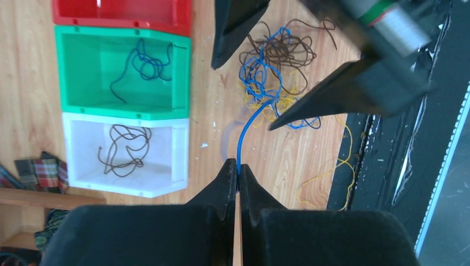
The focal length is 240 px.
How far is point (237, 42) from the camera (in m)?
0.184
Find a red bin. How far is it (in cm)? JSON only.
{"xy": [157, 15], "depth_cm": 38.0}
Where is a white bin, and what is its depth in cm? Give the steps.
Position in the image: (159, 178)
Edge pixels: (67, 153), (188, 159)
Apparent size = sqrt((188 - 67)^2 + (159 - 153)^2) = 121 px
Actual size: about 18.6 cm
Distance from the camera = focal length * actual size / apparent size = 240 * 18.6 / 121 = 36.9 cm
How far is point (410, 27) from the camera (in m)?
0.087
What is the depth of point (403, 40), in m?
0.090
